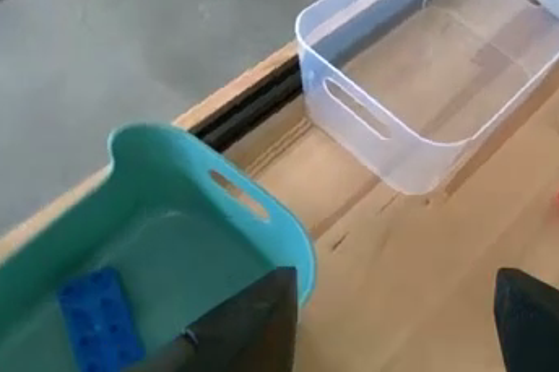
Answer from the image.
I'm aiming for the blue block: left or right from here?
Left
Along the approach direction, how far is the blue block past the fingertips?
16.7 centimetres
